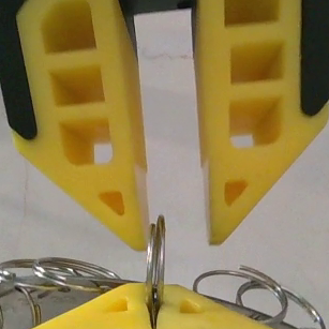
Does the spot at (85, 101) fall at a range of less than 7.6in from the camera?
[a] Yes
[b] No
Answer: [a] Yes
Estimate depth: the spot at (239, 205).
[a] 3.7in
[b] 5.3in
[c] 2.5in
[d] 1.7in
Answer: [a] 3.7in
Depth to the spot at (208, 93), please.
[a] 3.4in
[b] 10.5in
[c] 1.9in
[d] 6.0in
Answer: [a] 3.4in
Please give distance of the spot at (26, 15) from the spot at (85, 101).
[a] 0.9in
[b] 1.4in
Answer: [a] 0.9in
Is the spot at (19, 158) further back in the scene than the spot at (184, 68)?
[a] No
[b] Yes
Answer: [a] No
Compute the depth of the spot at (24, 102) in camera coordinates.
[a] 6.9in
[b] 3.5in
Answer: [b] 3.5in
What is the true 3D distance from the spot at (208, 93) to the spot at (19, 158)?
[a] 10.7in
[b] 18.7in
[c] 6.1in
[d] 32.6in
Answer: [a] 10.7in
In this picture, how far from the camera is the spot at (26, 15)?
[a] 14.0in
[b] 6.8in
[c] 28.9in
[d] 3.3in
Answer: [d] 3.3in
